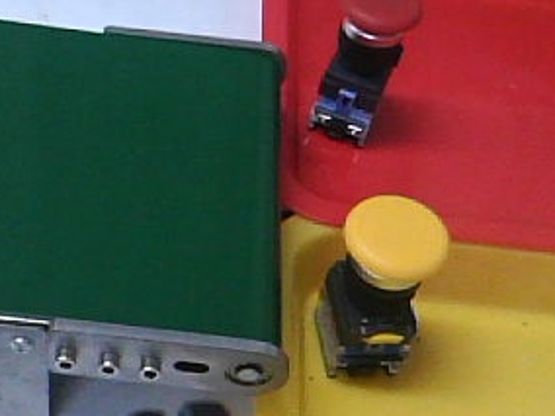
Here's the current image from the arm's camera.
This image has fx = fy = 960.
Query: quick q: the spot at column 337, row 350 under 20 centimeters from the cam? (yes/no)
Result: no
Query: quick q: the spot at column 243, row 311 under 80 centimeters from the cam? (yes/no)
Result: yes
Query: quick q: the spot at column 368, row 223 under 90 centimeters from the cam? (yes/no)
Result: yes
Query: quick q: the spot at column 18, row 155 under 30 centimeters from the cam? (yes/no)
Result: no
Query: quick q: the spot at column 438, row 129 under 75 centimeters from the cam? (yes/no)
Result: yes
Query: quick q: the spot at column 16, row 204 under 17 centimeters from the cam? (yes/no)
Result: no
